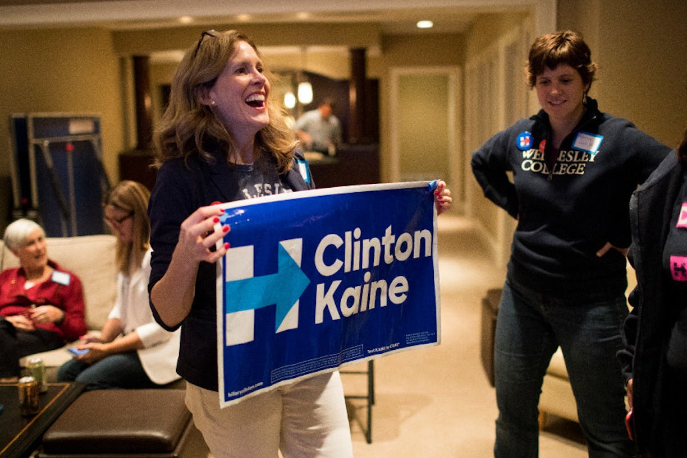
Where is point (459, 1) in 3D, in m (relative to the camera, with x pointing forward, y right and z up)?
(4.07, 0.69, 1.35)

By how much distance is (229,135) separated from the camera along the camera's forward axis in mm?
1378

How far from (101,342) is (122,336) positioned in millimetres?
87

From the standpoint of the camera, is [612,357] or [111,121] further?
[111,121]

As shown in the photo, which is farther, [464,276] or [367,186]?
[464,276]

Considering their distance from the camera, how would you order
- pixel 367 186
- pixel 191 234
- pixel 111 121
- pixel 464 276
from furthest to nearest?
pixel 111 121 > pixel 464 276 > pixel 367 186 > pixel 191 234

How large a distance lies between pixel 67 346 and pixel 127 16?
2.20 meters

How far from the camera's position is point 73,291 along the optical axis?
3.14 meters

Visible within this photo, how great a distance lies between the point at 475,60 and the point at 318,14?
206 inches

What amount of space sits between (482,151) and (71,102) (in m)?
6.43

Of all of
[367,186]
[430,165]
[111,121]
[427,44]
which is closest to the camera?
[367,186]

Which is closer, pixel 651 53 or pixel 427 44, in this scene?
pixel 651 53

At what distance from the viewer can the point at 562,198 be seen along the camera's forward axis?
70.5 inches

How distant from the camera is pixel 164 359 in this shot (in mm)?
2653

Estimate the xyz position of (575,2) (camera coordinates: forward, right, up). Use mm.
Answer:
(4072, 1372, 1344)

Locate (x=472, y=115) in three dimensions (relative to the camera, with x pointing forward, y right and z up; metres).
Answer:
(9.45, 1.79, 1.57)

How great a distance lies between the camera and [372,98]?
10952mm

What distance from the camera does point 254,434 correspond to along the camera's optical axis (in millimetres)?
1347

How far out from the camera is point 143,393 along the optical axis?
2.38m

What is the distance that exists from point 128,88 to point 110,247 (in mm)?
6186

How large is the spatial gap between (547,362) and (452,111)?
375 inches

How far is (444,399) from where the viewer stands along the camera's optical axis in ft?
11.2

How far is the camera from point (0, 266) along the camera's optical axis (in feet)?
11.4
